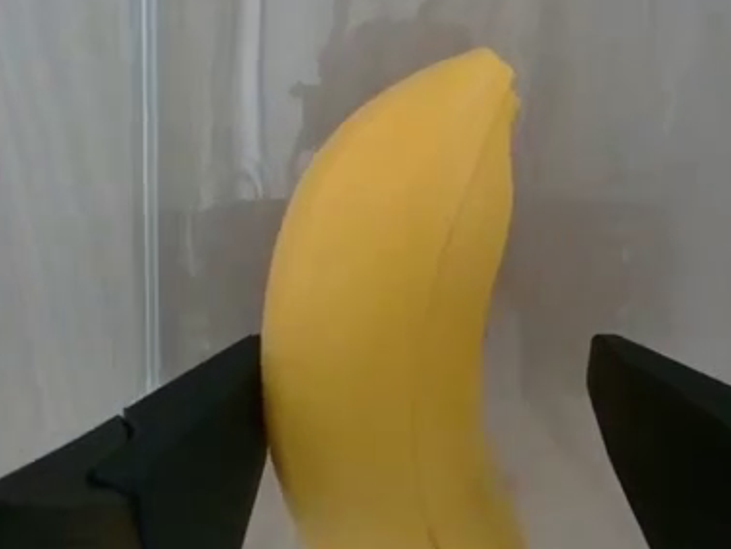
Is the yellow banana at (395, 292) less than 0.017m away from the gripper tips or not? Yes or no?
No.

